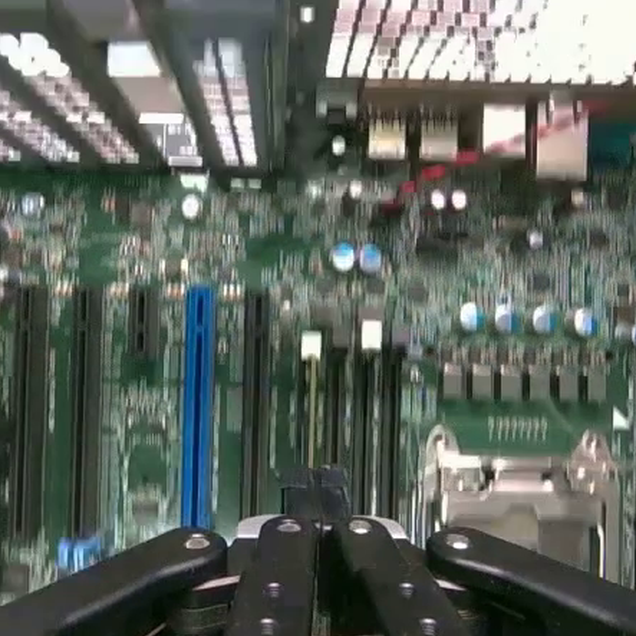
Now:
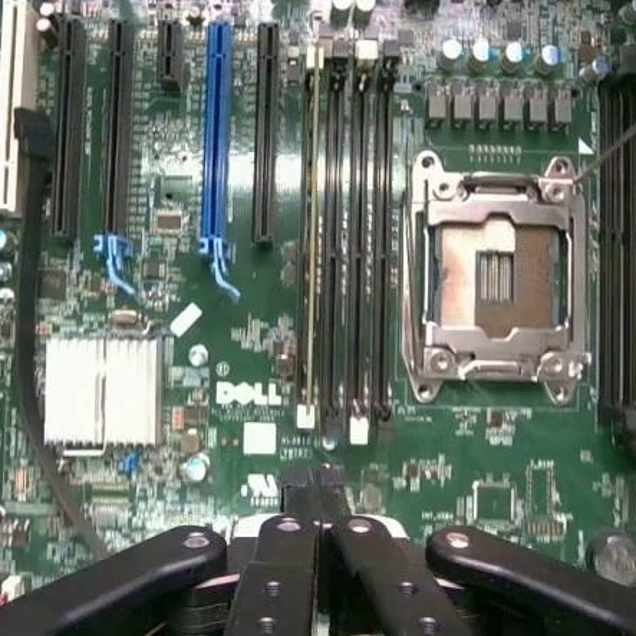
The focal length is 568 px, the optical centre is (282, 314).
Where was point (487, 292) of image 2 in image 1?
hidden
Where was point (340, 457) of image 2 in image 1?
out of view
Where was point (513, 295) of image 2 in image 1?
hidden
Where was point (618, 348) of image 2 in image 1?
out of view
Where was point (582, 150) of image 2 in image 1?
[617, 422]
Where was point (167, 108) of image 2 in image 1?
[141, 375]
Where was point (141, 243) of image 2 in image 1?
[114, 535]
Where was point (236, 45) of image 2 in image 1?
[220, 302]
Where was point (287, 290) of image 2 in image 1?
hidden
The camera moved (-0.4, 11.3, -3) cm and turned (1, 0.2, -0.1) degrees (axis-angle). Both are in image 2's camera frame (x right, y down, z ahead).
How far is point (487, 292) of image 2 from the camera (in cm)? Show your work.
Same point in image 1: hidden, so can't triangulate
Depth ≈ 23.1 cm
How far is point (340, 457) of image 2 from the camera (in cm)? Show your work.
Same point in image 1: out of view, so can't triangulate
Depth ≈ 23.0 cm
